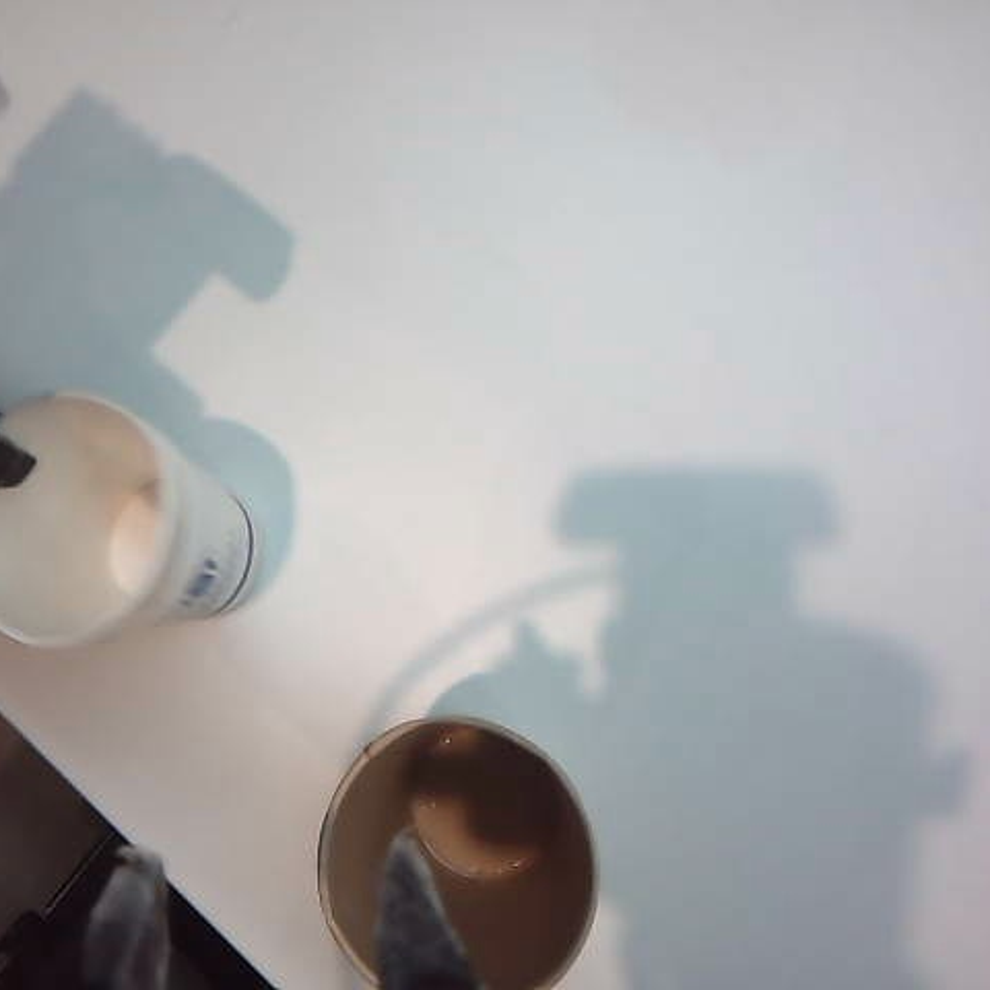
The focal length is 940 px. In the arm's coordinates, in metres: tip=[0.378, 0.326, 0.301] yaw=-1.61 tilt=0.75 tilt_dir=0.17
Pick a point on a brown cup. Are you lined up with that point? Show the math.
Brown cup: pixel (491, 809)
Going straight down, the gripper lands at: (481, 723)
Error right in the picture ≈ 0.003 m
Error up in the picture ≈ -0.029 m
Picture right, in the arm's axes = (cos(yaw), sin(yaw)) = (cos(-1.61), sin(-1.61)) = (-0.039, -0.999)
Picture up, in the arm's axes = (-sin(yaw), cos(yaw)) = (0.999, -0.039)
Move = error right * picture right + error up * picture up = 0.003 * (-0.039, -0.999) + (-0.029) * (0.999, -0.039) = (-0.029, -0.002) m
New position = tip + move = (0.378, 0.326) + (-0.029, -0.002) = (0.349, 0.324) m
Length of the move = sqrt((-0.029)^2 + (-0.002)^2) = 0.029 m
Lined up (within 0.02 m)? 0.029 >= 0.02, so no
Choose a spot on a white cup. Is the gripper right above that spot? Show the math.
White cup: pixel (116, 535)
Going straight down, the gripper lands at: (481, 723)
Error right in the picture ≈ -0.142 m
Error up in the picture ≈ 0.067 m
Picture right, in the arm's axes = (cos(yaw), sin(yaw)) = (cos(-1.61), sin(-1.61)) = (-0.039, -0.999)
Picture up, in the arm's axes = (-sin(yaw), cos(yaw)) = (0.999, -0.039)
Move = error right * picture right + error up * picture up = -0.142 * (-0.039, -0.999) + 0.067 * (0.999, -0.039) = (0.072, 0.139) m
New position = tip + move = (0.378, 0.326) + (0.072, 0.139) = (0.450, 0.465) m
Length of the move = sqrt(0.072^2 + 0.139^2) = 0.157 m
Lined up (within 0.02 m)? 0.157 >= 0.02, so no
